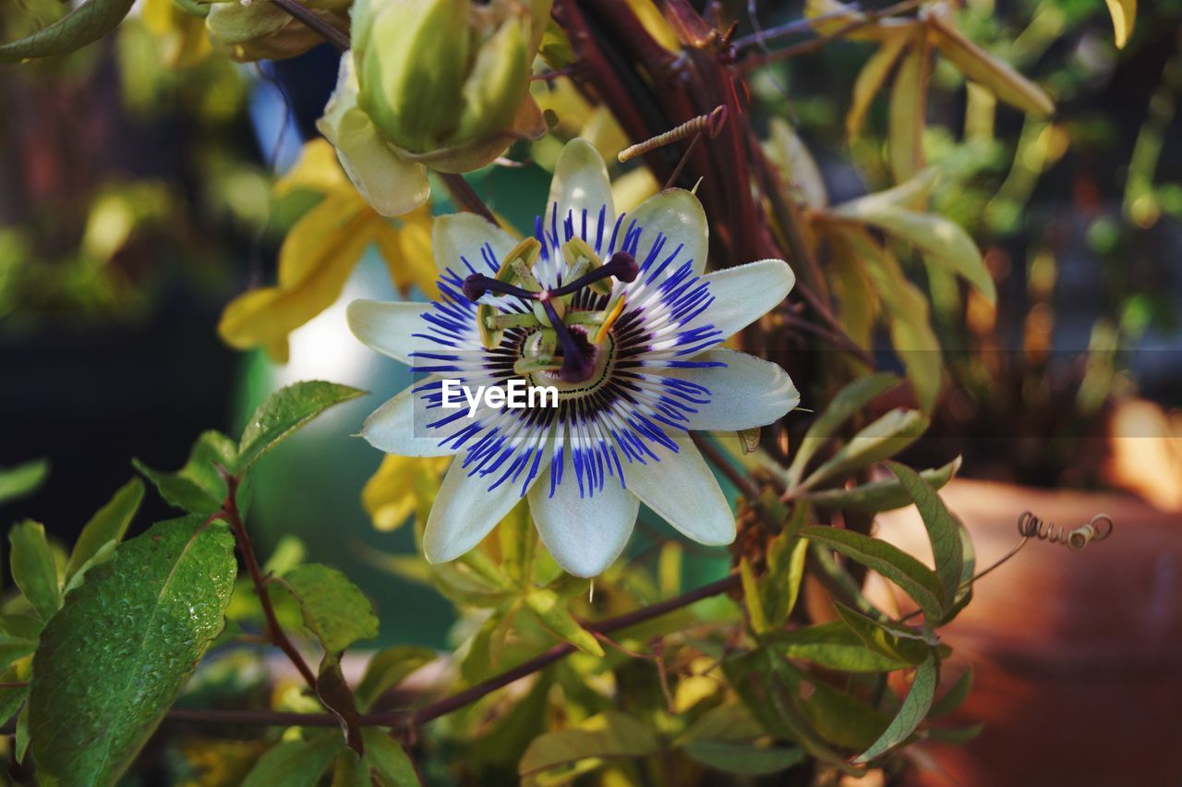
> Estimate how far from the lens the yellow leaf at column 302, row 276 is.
I'd estimate 273 millimeters.
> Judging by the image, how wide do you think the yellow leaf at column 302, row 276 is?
Around 13 millimeters across.
